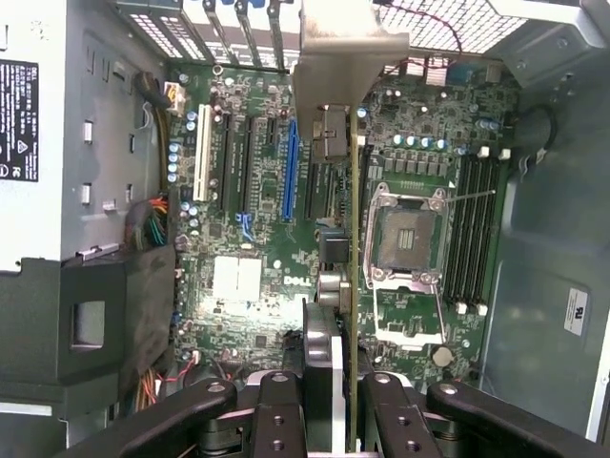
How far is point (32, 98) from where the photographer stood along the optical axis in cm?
20.3

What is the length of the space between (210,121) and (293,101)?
0.078 metres

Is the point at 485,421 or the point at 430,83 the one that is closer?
the point at 485,421

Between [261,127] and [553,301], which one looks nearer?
[553,301]

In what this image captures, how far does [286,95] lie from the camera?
1.137 feet

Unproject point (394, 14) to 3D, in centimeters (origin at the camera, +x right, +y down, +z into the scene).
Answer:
(6.0, -14.5, 24.7)

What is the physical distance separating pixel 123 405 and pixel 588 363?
32.1 centimetres

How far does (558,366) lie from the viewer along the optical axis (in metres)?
0.265

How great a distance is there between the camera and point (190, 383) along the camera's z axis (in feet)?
1.187

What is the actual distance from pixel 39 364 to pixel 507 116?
417mm

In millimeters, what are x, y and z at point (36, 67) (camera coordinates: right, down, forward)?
(-145, -90, 201)

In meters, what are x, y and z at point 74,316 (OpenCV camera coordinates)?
(-0.141, 0.051, 0.229)

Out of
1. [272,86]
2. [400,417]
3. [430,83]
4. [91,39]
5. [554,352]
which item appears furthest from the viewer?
[272,86]

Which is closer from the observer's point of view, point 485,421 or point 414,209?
point 485,421

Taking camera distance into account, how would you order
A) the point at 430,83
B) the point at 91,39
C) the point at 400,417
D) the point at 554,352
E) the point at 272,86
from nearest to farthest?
the point at 400,417 < the point at 91,39 < the point at 554,352 < the point at 430,83 < the point at 272,86

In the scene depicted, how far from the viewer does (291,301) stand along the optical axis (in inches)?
14.40

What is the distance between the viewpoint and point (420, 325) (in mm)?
371

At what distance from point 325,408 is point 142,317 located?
8.17 inches

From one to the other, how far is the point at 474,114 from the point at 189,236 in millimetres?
292

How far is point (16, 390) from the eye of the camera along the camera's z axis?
0.223 m

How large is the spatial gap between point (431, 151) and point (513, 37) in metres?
0.110

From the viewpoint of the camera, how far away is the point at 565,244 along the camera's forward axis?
27.0 cm

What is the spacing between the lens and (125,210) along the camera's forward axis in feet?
0.952
